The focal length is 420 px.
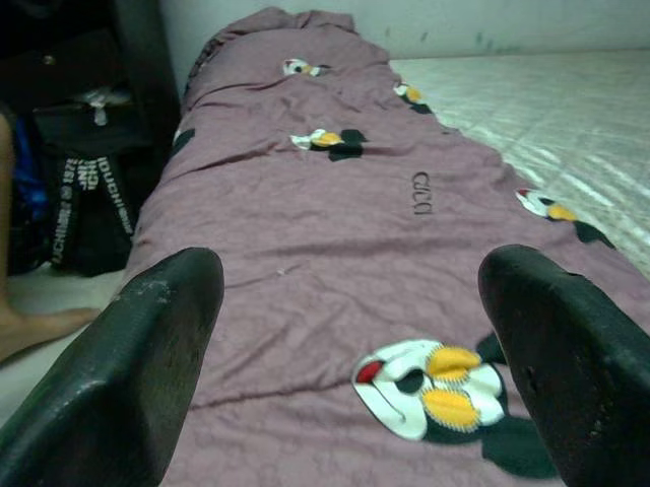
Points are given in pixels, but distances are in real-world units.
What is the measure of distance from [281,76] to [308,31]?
26.6 centimetres

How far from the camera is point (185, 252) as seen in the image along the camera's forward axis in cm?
9.2

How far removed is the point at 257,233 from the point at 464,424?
28.7 centimetres

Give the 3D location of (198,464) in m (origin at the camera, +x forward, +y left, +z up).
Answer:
(0.249, 0.077, -0.135)

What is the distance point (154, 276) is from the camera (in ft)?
0.250

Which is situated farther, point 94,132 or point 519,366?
point 94,132

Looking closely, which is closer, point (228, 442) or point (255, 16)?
point (228, 442)

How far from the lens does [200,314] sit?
0.289 ft

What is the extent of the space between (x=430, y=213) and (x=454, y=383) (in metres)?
0.239

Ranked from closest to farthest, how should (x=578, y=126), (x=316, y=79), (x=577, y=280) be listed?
(x=577, y=280)
(x=578, y=126)
(x=316, y=79)

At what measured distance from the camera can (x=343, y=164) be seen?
61.1cm

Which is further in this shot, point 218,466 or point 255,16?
point 255,16

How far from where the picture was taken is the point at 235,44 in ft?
3.589

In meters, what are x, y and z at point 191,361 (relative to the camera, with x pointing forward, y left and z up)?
(0.083, 0.027, -0.024)

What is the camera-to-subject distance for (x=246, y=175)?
0.599 metres

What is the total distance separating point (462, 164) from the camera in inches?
23.03

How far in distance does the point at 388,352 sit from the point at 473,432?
0.078m

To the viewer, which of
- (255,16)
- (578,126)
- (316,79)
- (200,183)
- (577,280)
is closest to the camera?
(577,280)

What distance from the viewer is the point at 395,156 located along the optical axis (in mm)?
629

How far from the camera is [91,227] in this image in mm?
991

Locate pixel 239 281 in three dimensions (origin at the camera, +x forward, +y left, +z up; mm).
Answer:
(390, 82, -38)

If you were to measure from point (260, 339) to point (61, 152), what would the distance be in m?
0.870

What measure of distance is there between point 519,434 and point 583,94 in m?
0.964
